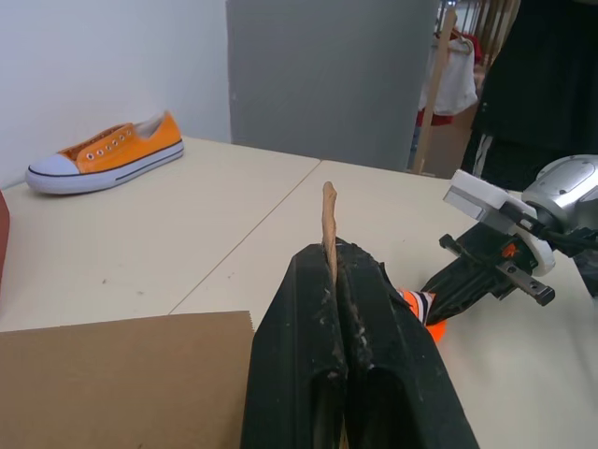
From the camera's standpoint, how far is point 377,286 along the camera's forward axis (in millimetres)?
70

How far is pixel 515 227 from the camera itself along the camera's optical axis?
27.2 cm

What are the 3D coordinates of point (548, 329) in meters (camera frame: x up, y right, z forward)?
(-0.093, 0.229, 0.331)

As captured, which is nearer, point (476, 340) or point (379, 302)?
point (379, 302)

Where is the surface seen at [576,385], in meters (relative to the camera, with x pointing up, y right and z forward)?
(-0.123, 0.218, 0.285)

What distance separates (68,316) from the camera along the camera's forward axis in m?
0.335

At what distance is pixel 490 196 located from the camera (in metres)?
0.261

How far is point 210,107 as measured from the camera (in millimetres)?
934

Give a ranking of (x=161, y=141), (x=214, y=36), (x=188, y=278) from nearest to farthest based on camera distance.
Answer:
(x=188, y=278) < (x=161, y=141) < (x=214, y=36)

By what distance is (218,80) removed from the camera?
938mm

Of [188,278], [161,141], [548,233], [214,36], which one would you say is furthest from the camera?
[214,36]

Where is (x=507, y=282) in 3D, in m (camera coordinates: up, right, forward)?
(-0.041, 0.159, 0.275)

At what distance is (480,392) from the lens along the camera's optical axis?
10.85 inches

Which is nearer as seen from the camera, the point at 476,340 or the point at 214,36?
the point at 476,340

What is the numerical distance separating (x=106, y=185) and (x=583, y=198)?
0.571 metres

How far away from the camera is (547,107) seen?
859mm

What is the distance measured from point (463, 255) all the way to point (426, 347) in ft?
0.848

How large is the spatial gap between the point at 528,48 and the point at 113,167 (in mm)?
933

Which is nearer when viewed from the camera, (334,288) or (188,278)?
(334,288)

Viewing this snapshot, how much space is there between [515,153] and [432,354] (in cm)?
99.8

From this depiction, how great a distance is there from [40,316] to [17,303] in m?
0.035

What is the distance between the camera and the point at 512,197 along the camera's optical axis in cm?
25.8

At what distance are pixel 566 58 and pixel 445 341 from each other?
0.870m
